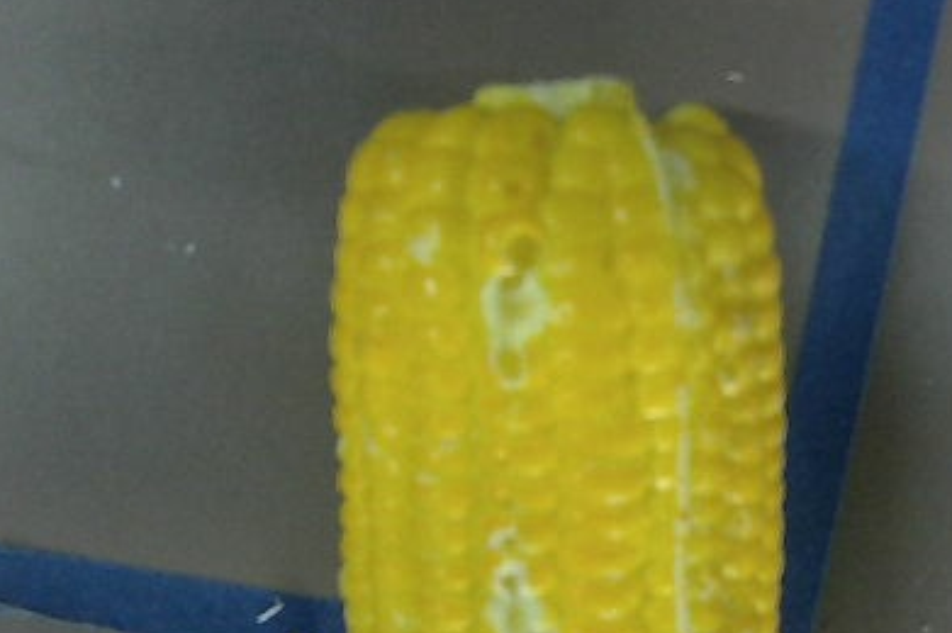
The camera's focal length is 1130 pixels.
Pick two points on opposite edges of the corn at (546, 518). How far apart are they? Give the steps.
True span ~ 4.9 cm
Endpoints: (342, 518), (782, 518)
Apparent span = 782 - 342 = 440 px
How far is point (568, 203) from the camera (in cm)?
11.0
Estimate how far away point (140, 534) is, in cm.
16.1
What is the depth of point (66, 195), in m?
0.155
